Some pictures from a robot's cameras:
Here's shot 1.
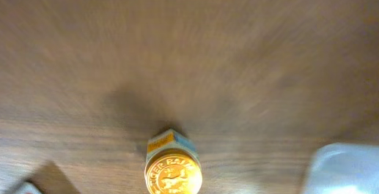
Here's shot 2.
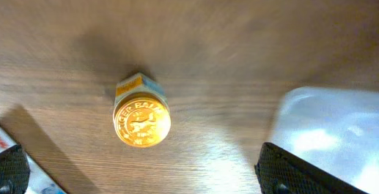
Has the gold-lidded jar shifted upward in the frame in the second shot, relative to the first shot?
Yes
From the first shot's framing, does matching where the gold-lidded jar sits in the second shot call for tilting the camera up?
No
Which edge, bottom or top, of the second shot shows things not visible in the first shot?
Bottom
